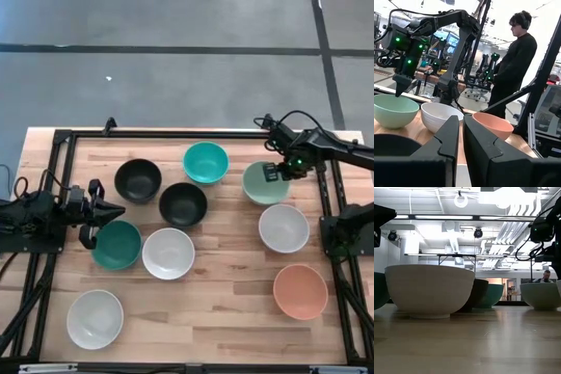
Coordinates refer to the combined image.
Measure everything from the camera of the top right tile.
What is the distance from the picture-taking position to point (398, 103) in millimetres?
575

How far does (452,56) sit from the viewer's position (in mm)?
727

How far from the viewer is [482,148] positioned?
67mm

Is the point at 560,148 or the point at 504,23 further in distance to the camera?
the point at 504,23

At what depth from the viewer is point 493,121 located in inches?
26.70

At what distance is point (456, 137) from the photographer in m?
0.07

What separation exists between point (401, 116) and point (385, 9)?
5201mm

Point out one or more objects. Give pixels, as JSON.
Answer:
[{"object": "person", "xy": [515, 62]}]

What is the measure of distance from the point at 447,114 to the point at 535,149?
0.37m

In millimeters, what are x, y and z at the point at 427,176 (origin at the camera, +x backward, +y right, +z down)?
(-35, -8, 18)

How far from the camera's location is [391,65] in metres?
0.51

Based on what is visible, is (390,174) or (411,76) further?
(411,76)

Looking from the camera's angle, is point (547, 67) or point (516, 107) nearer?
point (547, 67)

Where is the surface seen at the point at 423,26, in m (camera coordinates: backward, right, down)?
(-0.503, -0.136, -0.204)

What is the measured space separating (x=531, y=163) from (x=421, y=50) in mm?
546

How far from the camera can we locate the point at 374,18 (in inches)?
180.88

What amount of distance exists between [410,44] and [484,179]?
0.52 meters

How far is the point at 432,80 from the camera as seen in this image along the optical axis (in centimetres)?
175.5
